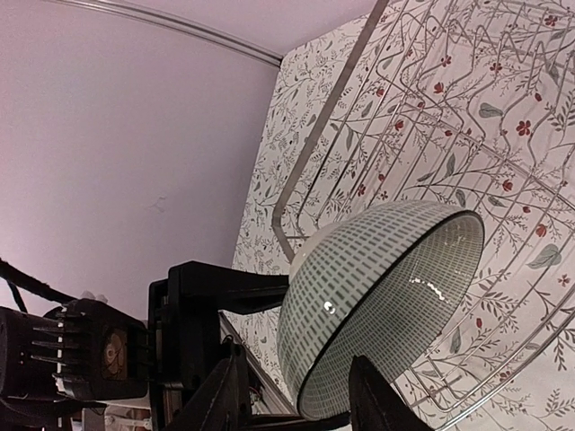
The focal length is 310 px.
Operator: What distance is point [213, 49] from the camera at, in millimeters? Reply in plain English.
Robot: Point [213, 49] appears at a camera distance of 708 millimeters.
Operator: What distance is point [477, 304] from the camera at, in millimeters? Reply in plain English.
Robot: Point [477, 304] appears at a camera distance of 249 millimeters.
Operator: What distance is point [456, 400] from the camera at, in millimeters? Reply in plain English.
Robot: Point [456, 400] appears at a camera distance of 237 millimeters.
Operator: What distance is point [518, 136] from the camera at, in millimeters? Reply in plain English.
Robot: Point [518, 136] appears at a camera distance of 234 millimeters.
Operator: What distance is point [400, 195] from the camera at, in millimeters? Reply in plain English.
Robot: Point [400, 195] appears at a camera distance of 360 millimeters.
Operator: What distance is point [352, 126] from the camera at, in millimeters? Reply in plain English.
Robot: Point [352, 126] appears at a camera distance of 458 millimeters.
